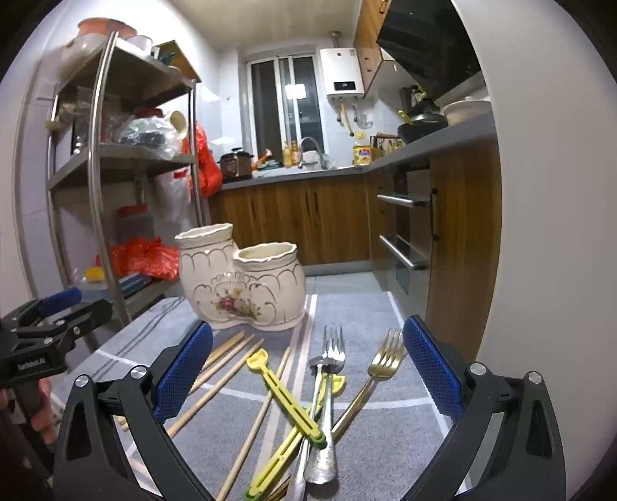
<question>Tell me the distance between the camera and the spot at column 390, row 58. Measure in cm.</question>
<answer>Maybe 109.9 cm.</answer>
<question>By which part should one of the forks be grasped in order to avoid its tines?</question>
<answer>By its handle.</answer>
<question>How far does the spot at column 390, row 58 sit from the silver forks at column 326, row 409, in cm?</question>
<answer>It's about 178.3 cm.</answer>
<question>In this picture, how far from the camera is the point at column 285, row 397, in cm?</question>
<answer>Looks like 17.0 cm.</answer>
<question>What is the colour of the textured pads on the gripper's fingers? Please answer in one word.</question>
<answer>Blue</answer>
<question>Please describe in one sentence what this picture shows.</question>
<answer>A gripper is positioned in a kitchen before a striped cloth bearing forks, wooden sticks, yellow utensils and a decorated ceramic container.</answer>
